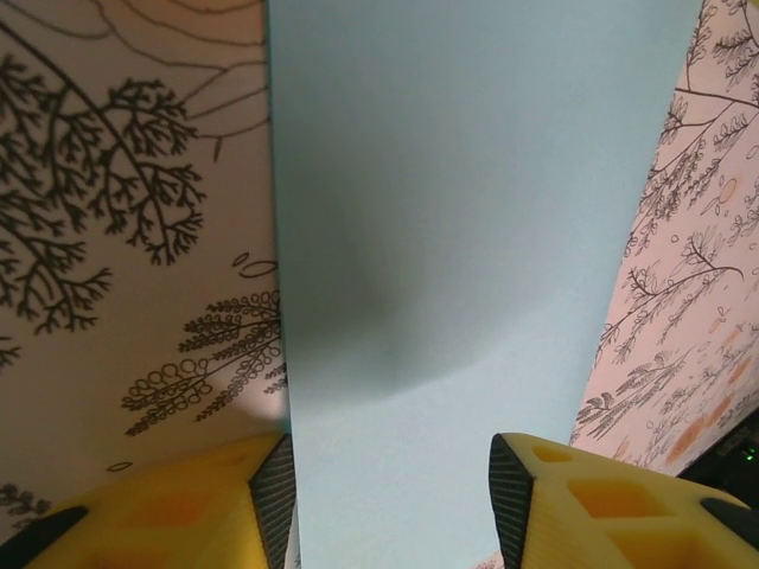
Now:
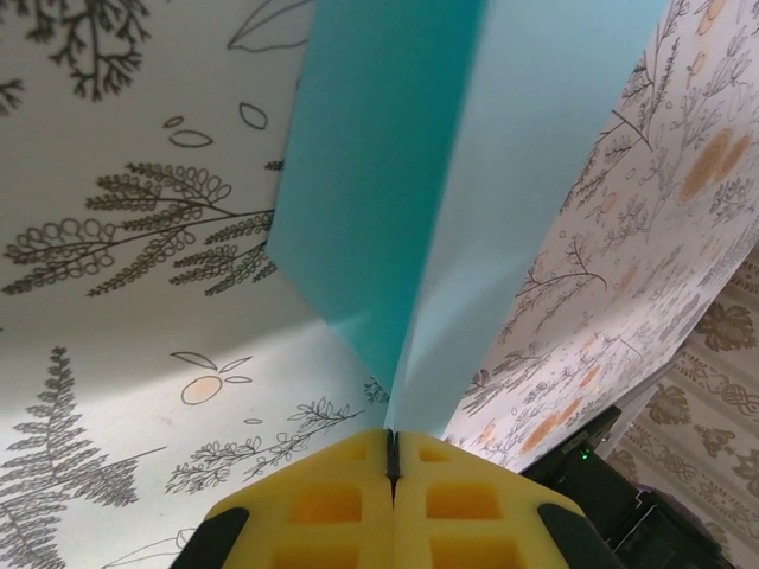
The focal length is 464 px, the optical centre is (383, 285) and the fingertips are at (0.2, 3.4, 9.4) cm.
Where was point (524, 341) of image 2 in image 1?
[649, 355]
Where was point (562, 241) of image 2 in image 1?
[676, 245]
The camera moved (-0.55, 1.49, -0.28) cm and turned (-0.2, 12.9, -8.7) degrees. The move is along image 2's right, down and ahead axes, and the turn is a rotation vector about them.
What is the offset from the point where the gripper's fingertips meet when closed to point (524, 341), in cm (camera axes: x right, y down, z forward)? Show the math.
In image 1: (649, 355)
Lens distortion: small
With the camera's turn undone = (649, 355) rotated by (0.2, -12.9, 8.7) degrees = (513, 375)
Parallax in y = 375 − 341 = 34 px
Pixels from centre = 375 − 285 = 90 px
Depth = (focal length × move down − pixels from centre × move ahead) / parallax = (464 × 1.49 − 90 × (-0.28)) / 34 = (691.36 − (-25.2)) / 34 = 716.56 / 34 = 21.1 cm
Right of the camera = (x − centre x) × depth / focal length = (524 − 383) × 21.1 / 464 = 6.4 cm
Down from the camera = (y − centre y) × depth / focal length = (341 − 285) × 21.1 / 464 = 2.5 cm
Offset = (right, down, depth) − fingertips = (6.4, 2.5, 21.1) − (0.2, 3.4, 9.4) = (6.2, -0.9, 11.7) cm
Would closing now pinch that exact spot? no
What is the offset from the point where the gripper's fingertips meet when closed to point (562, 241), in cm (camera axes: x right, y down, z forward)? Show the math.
In image 1: (676, 245)
Lens distortion: small
With the camera's turn undone = (676, 245) rotated by (0.2, -12.9, 8.7) degrees = (549, 280)
Parallax in y = 280 − 241 = 39 px
Pixels from centre = 280 − 285 = -5 px
Depth = (focal length × move down − pixels from centre × move ahead) / parallax = (464 × 1.49 − (-5) × (-0.28)) / 39 = (691.36 − 1.4) / 39 = 689.96 / 39 = 17.7 cm
Right of the camera = (x − centre x) × depth / focal length = (562 − 383) × 17.7 / 464 = 6.8 cm
Down from the camera = (y − centre y) × depth / focal length = (241 − 285) × 17.7 / 464 = -1.7 cm
Offset = (right, down, depth) − fingertips = (6.8, -1.7, 17.7) − (0.2, 3.4, 9.4) = (6.6, -5.1, 8.3) cm
Would closing now pinch that exact spot? no
